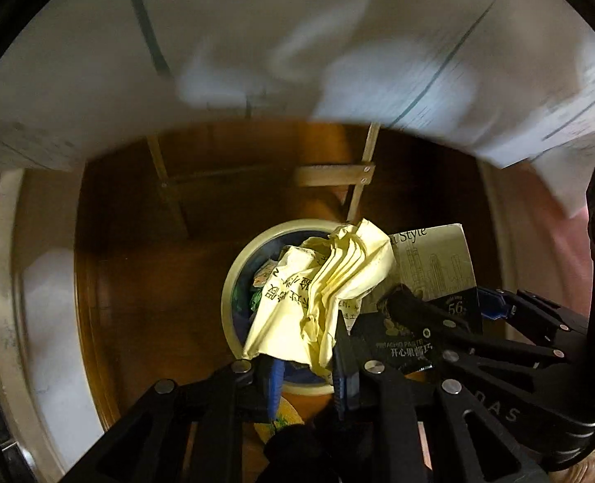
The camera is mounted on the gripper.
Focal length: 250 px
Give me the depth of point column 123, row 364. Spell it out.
nineteen inches

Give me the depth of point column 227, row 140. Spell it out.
twenty-five inches

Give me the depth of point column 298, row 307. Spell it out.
four inches

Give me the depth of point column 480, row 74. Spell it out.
three inches

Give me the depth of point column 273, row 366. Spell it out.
three inches

